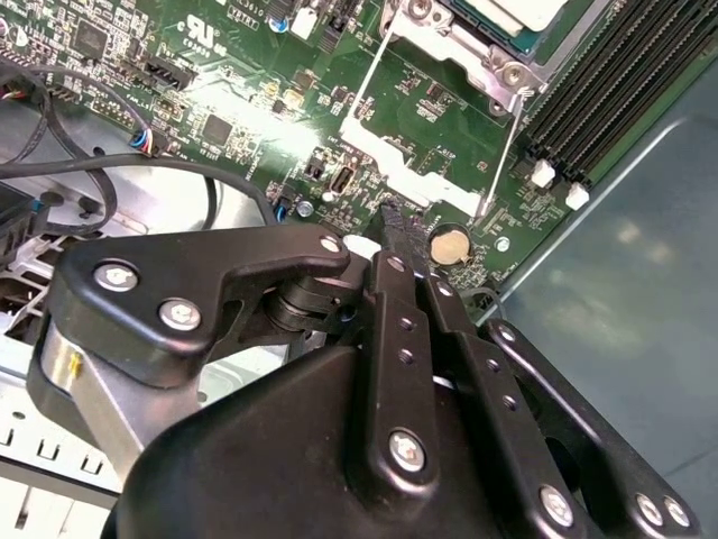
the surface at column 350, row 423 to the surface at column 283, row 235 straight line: 5 centimeters
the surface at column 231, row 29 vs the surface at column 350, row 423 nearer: the surface at column 350, row 423
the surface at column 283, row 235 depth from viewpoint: 11 centimeters
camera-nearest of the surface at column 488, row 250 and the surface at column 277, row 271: the surface at column 277, row 271
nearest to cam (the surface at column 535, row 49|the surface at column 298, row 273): the surface at column 298, row 273
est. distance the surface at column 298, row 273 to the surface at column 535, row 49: 14 centimeters
